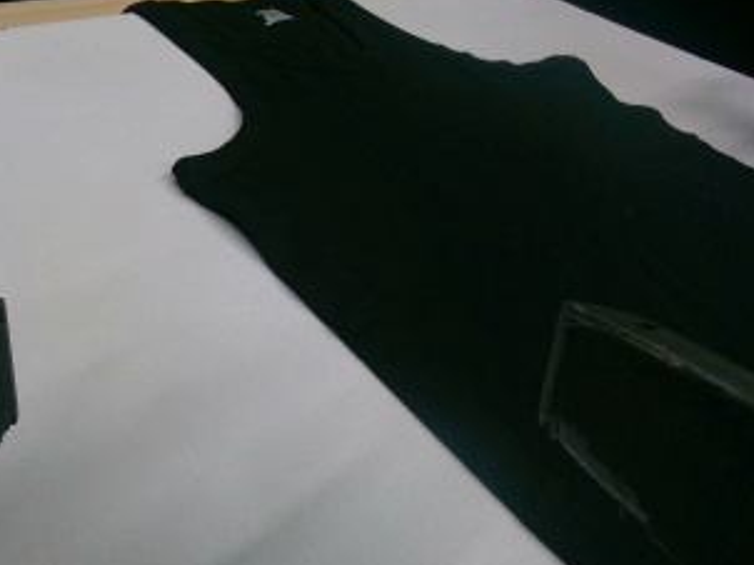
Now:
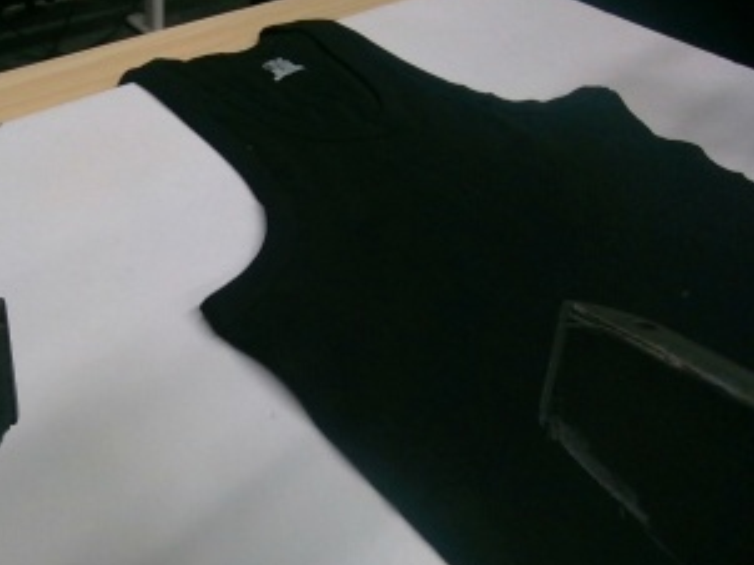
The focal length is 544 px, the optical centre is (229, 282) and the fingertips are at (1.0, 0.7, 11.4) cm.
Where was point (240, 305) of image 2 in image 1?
[211, 171]
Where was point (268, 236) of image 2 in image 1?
[242, 131]
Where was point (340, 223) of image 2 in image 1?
[312, 129]
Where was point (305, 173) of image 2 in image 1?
[284, 90]
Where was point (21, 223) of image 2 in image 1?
[13, 99]
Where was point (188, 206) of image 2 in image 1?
[172, 102]
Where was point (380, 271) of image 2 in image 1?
[345, 166]
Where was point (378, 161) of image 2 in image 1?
[353, 89]
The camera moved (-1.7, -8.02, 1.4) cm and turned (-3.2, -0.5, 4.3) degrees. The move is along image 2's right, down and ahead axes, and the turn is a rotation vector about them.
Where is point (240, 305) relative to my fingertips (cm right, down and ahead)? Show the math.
Match in image 1: (211, 171)
Lens distortion: small
With the camera's turn undone = (211, 171) rotated by (3.2, 0.5, -4.3) degrees = (206, 141)
Parallax in y = 141 - 305 = -164 px
Pixels from centre = 141 - 282 = -141 px
Depth = (focal length * move down - pixels from centre * move ahead) / parallax = (544 * (-8.02) - (-141) * 1.4) / (-164) = (-4362.88 - (-197.4)) / (-164) = -4165.48 / (-164) = 25.4 cm
Right of the camera = (x - centre x) * depth / focal length = (240 - 229) * 25.4 / 544 = 0.5 cm
Down from the camera = (y - centre y) * depth / focal length = (305 - 282) * 25.4 / 544 = 1.1 cm
From the fingertips = (right, down, depth) - fingertips = (0.5, 1.1, 25.4) - (1.0, 0.7, 11.4) = (-0.5, 0.4, 14.0) cm
Would the fingertips close on that exact spot? no
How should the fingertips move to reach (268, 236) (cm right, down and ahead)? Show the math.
Match in image 1: (242, 131)
Lens distortion: small
With the camera's turn undone = (242, 131) rotated by (3.2, 0.5, -4.3) degrees = (234, 97)
Parallax in y = 97 - 236 = -139 px
Pixels from centre = 97 - 282 = -185 px
Depth = (focal length * move down - pixels from centre * move ahead) / parallax = (544 * (-8.02) - (-185) * 1.4) / (-139) = (-4362.88 - (-259)) / (-139) = -4103.88 / (-139) = 29.5 cm
Right of the camera = (x - centre x) * depth / focal length = (268 - 229) * 29.5 / 544 = 2.1 cm
Down from the camera = (y - centre y) * depth / focal length = (236 - 282) * 29.5 / 544 = -2.5 cm
From the fingertips = (right, down, depth) - fingertips = (2.1, -2.5, 29.5) - (1.0, 0.7, 11.4) = (1.1, -3.2, 18.1) cm
Would the fingertips close on that exact spot? no
